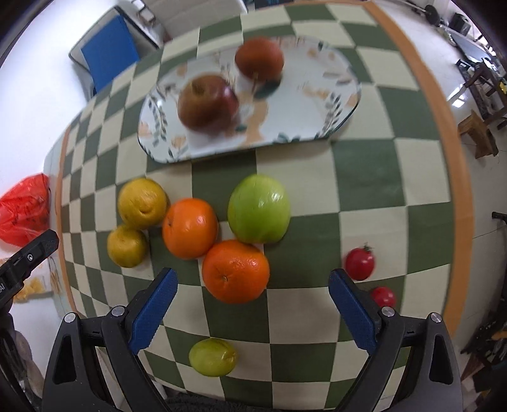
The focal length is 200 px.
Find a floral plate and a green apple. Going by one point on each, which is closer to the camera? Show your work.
Floral plate: at (317, 93), depth ≈ 17.2 cm
Green apple: at (259, 206), depth ≈ 15.1 cm
Compare the depths: 15.1 < 17.2
Closer to the camera: green apple
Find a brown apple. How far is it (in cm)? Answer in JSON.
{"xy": [208, 105], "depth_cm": 15.0}
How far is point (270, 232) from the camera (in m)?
0.155
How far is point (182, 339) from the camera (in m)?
0.224
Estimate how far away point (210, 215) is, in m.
0.177
